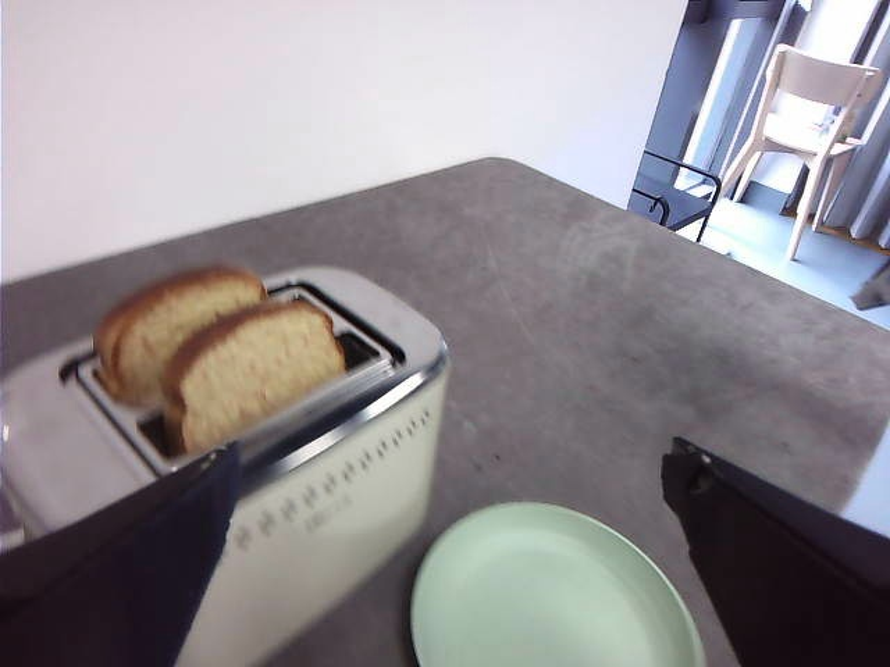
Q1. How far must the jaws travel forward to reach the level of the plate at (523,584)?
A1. About 10.6 inches

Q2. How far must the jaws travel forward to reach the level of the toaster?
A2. About 7.6 inches

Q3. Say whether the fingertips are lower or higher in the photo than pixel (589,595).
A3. Higher

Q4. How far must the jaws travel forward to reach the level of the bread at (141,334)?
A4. About 8.5 inches

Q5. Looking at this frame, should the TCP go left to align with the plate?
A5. No

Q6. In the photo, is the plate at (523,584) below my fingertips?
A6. Yes

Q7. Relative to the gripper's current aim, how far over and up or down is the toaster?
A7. Left 2.6 inches, then down 4.9 inches

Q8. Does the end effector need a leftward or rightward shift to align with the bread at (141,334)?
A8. Left

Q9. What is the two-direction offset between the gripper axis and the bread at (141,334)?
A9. Left 6.9 inches, then down 2.0 inches

